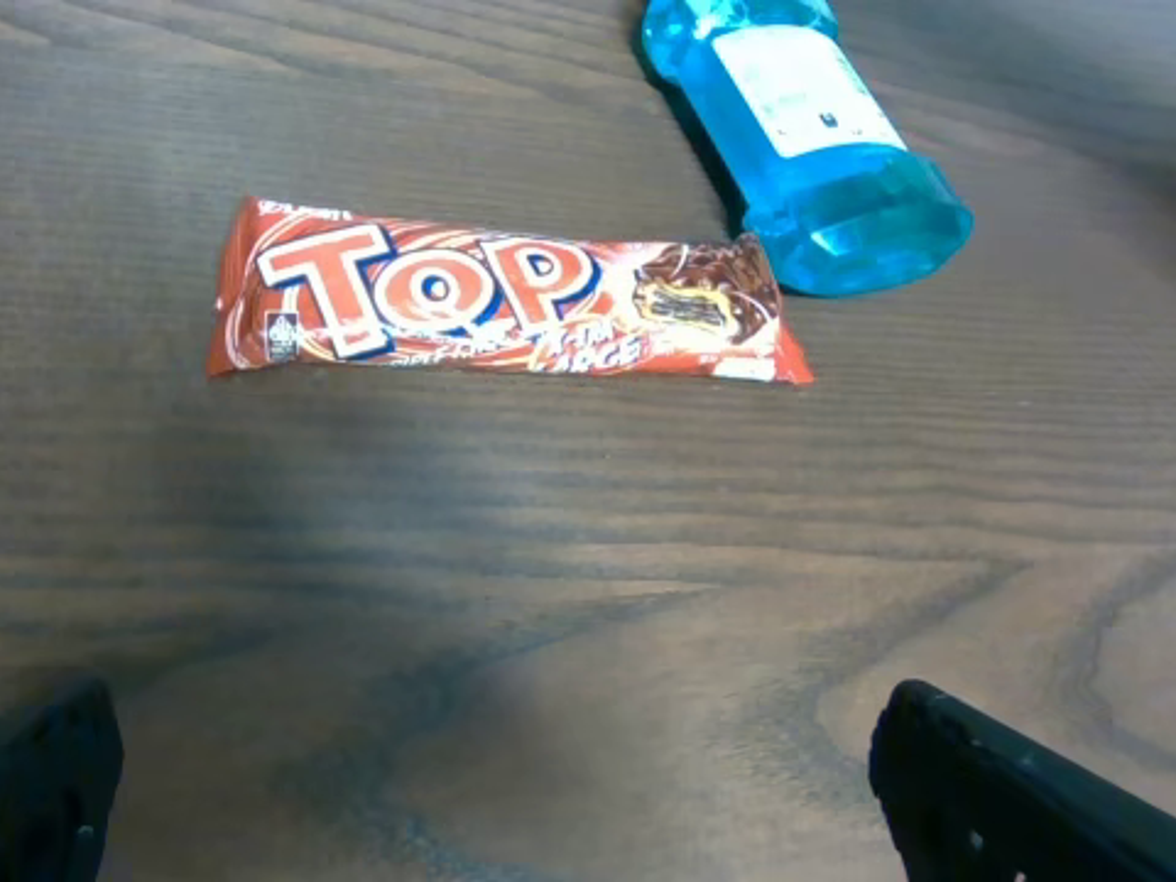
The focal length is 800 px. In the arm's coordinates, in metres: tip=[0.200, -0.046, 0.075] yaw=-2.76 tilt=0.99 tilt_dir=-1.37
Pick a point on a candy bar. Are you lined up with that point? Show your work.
Candy bar: pixel (351, 290)
Where the gripper would land if lowered straight down: (377, 793)
Gap right in the picture ≈ -0.019 m
Gap up in the picture ≈ 0.119 m
Picture right, in the arm's axes = (cos(yaw), sin(yaw)) = (cos(-2.76), sin(-2.76)) = (-0.928, -0.372)
Picture up, in the arm's axes = (-sin(yaw), cos(yaw)) = (0.372, -0.928)
Move = gap right × picture right + gap up × picture up = -0.019 × (-0.928, -0.372) + 0.119 × (0.372, -0.928) = (0.062, -0.103) m
Target = tip + move = (0.200, -0.046) + (0.062, -0.103) = (0.262, -0.149) m
Length of the move = √(0.062² + (-0.103)²) = 0.120 m
Lined up (within 0.02 m)? 0.120 ≥ 0.02, so no
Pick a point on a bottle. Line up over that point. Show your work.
Bottle: pixel (858, 216)
Where the gripper would land if lowered straight down: (377, 793)
Gap right in the picture ≈ 0.133 m
Gap up in the picture ≈ 0.167 m
Picture right, in the arm's axes = (cos(yaw), sin(yaw)) = (cos(-2.76), sin(-2.76)) = (-0.928, -0.372)
Picture up, in the arm's axes = (-sin(yaw), cos(yaw)) = (0.372, -0.928)
Move = gap right × picture right + gap up × picture up = 0.133 × (-0.928, -0.372) + 0.167 × (0.372, -0.928) = (-0.061, -0.204) m
Target = tip + move = (0.200, -0.046) + (-0.061, -0.204) = (0.139, -0.250) m
Length of the move = √((-0.061)² + (-0.204)²) = 0.213 m
Lined up before moving (within 0.02 m)? 0.213 ≥ 0.02, so no
